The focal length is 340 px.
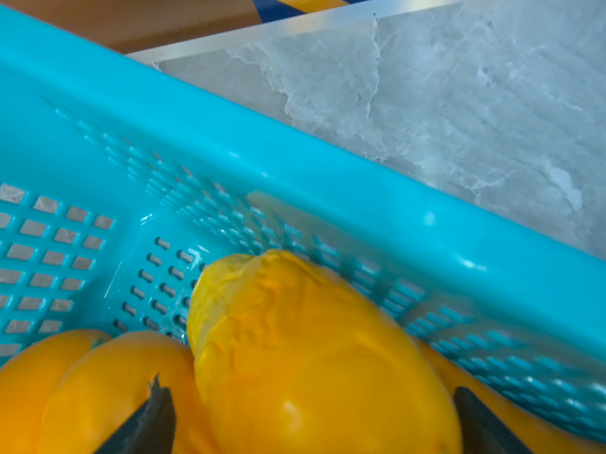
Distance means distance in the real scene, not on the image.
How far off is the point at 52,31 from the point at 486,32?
185 millimetres

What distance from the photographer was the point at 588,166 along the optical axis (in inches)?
5.93

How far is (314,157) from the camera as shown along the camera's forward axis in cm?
6.6

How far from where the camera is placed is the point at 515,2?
169 mm

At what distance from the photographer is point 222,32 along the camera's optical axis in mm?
226

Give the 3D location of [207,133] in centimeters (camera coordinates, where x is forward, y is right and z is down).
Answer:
(7.3, -2.0, -1.9)

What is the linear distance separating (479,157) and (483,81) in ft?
0.123

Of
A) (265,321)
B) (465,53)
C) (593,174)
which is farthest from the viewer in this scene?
(465,53)

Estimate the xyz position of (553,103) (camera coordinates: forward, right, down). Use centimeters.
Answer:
(15.8, 11.9, -5.5)

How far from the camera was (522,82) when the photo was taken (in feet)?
0.532

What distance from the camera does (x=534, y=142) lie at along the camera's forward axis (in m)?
0.157

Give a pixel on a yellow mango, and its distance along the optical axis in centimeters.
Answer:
(326, 352), 7.7 centimeters

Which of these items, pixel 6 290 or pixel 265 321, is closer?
pixel 265 321

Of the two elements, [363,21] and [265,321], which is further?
[363,21]

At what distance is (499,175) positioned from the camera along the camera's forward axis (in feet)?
0.518

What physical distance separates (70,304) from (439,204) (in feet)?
0.631

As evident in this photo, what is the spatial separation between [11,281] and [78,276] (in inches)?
1.02

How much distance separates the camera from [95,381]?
11.1 cm
